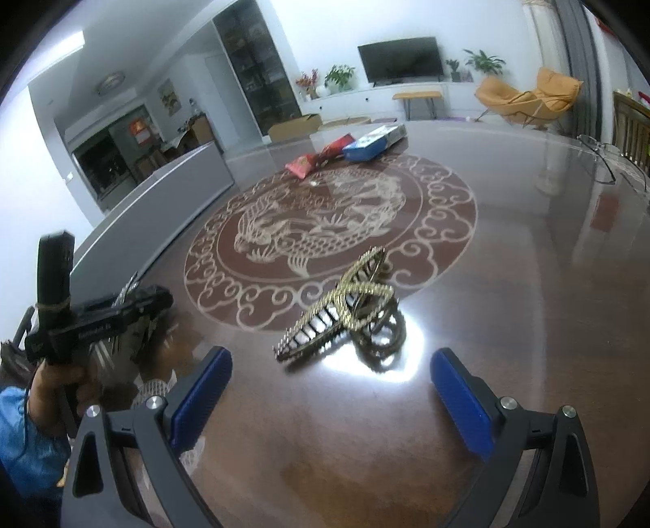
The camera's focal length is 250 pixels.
[request] Does the surface at 421,169 fall at a range of less than 21 inches from the camera? Return a boolean.
[reply] True
[request] Camera distance of the surface at 237,191? A rough figure will do.
[reply] 16 inches
[request] Depth-wise, which is further back, the surface at 479,130 or the surface at 427,83?
[reply] The surface at 427,83
[request] Estimate the distance from the camera to the surface at 406,358. A rough figure will do.
[reply] 5 inches
[request] So how far is the surface at 427,83 from the surface at 164,373? A rough figure will do.
[reply] 114 inches
[request] With the surface at 164,373 as zero, what's the depth of the surface at 203,139? A rough figure will do.
[reply] 129 inches
